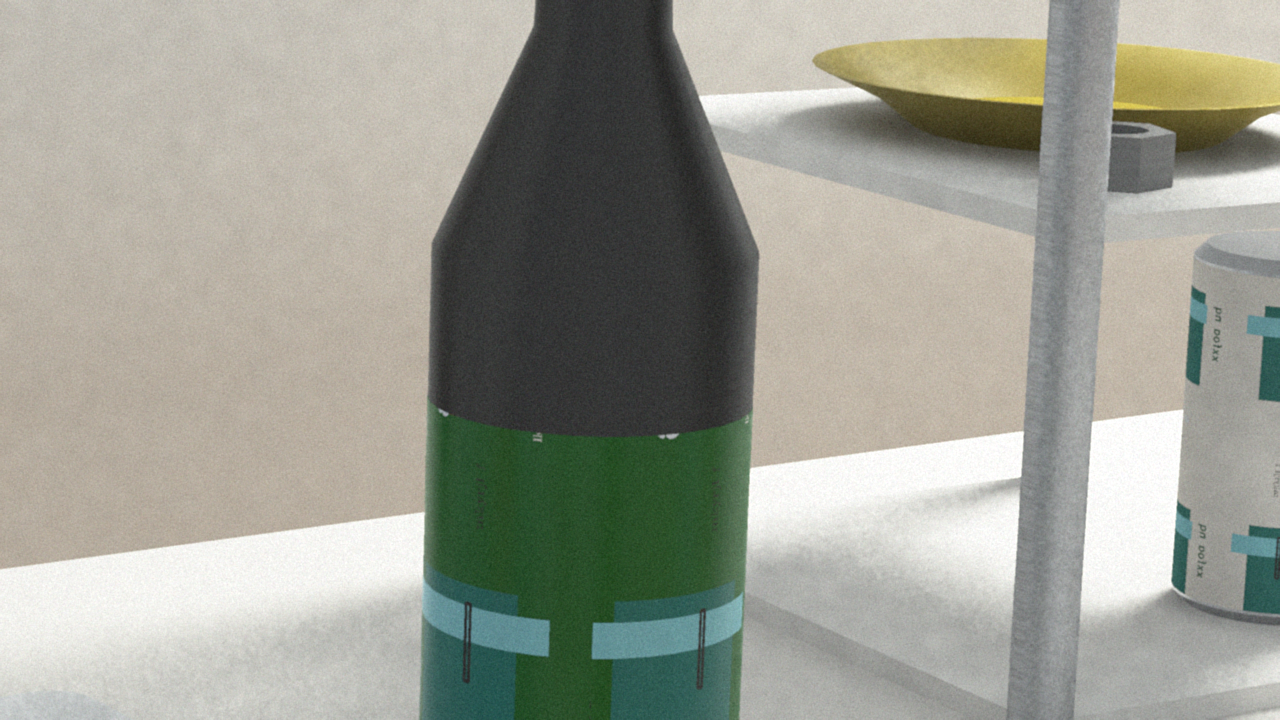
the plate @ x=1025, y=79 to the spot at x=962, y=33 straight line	0.45m
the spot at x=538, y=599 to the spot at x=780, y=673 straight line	0.35m
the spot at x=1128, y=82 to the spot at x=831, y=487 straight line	0.21m
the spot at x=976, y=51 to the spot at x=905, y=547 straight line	0.18m
